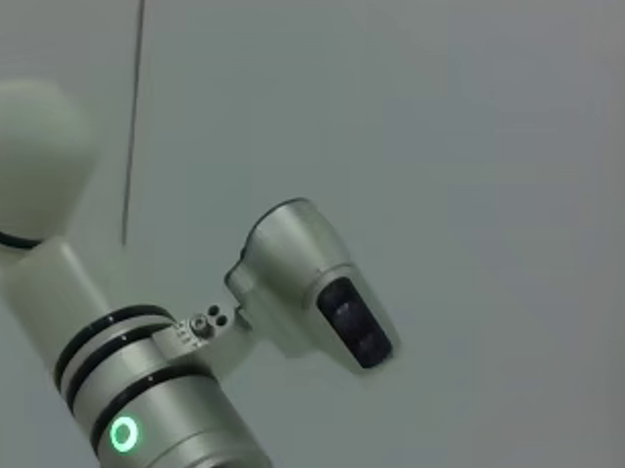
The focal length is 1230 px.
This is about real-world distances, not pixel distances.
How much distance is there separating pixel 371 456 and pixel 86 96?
0.987ft

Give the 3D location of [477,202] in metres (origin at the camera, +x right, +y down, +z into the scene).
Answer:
(0.109, -0.020, 0.842)

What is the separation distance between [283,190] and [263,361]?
0.113 m

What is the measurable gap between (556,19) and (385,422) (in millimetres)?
292

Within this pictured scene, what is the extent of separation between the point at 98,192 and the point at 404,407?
0.248 metres

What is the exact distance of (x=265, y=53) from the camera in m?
0.809

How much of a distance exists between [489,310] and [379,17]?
0.208m

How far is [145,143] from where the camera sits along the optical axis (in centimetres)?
78.8

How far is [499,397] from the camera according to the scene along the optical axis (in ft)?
2.763

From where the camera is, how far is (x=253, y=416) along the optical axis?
31.54 inches

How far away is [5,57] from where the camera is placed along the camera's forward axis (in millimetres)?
768

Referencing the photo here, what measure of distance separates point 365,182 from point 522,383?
0.174m

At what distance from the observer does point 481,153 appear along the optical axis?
0.844 meters

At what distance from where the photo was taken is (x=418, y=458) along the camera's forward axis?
827 mm

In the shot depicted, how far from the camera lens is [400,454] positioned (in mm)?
824

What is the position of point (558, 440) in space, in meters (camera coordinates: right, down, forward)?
(0.167, 0.141, 0.851)

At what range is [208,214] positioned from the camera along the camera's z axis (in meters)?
0.798

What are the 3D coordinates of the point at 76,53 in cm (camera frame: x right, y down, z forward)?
(-14.9, -11.4, 78.0)
